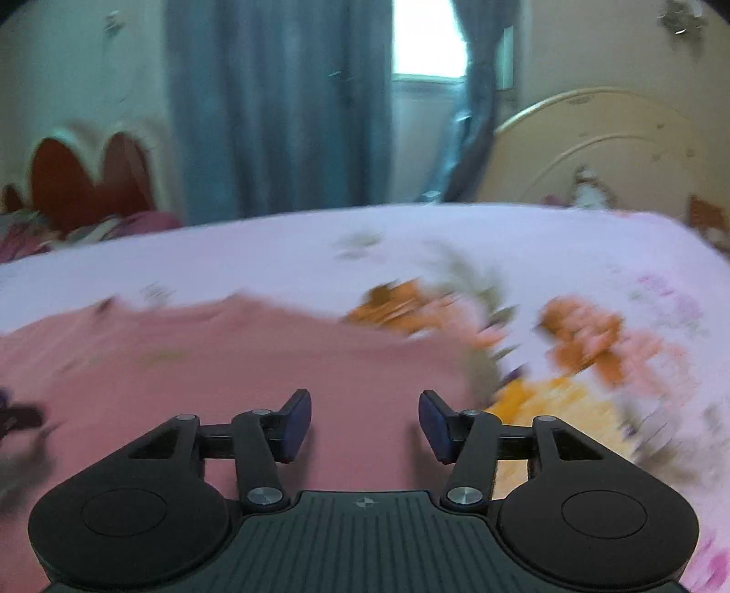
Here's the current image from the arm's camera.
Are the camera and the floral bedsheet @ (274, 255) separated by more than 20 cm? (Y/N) Y
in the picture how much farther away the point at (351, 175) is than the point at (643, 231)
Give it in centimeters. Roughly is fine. About 73 cm
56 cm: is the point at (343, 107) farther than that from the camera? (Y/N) Y
